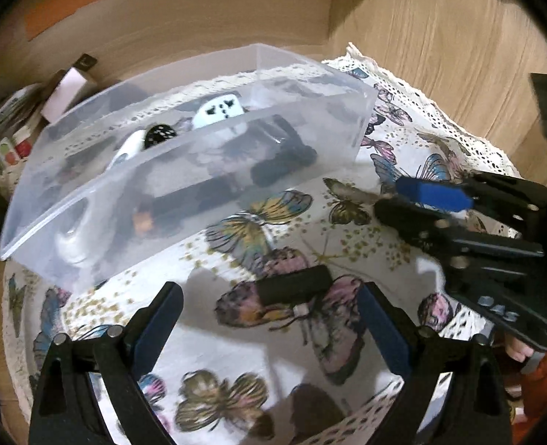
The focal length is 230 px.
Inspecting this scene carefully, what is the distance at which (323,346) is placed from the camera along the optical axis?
106 mm

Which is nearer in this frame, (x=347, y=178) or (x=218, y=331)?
(x=218, y=331)

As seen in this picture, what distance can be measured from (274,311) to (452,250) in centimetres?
9.8

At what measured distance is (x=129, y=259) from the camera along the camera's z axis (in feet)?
0.394

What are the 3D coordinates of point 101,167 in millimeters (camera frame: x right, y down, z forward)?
(-181, -58, 181)

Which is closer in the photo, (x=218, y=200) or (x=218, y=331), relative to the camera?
(x=218, y=331)

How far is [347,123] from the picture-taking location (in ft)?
0.461

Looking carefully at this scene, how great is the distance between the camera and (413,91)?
0.252 metres

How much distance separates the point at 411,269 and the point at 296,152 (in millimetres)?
111

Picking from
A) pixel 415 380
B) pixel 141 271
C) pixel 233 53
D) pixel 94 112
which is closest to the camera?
pixel 415 380

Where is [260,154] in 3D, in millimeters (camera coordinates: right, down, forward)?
(-7, -38, 121)

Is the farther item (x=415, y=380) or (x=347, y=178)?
(x=347, y=178)

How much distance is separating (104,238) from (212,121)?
11.6cm

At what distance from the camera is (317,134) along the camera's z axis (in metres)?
0.134

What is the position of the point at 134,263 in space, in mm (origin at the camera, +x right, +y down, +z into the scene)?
(-91, 27, 125)

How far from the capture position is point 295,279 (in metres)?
0.127

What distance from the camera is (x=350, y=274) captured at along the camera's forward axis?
131mm

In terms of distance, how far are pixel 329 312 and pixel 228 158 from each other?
0.100 metres

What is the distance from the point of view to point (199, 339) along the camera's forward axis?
106 millimetres

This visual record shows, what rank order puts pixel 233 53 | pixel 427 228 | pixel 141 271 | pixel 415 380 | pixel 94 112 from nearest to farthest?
pixel 415 380 → pixel 427 228 → pixel 141 271 → pixel 94 112 → pixel 233 53

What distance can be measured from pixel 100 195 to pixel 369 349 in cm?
15.7

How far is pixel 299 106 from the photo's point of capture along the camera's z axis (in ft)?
0.352

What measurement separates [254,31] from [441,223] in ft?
1.285
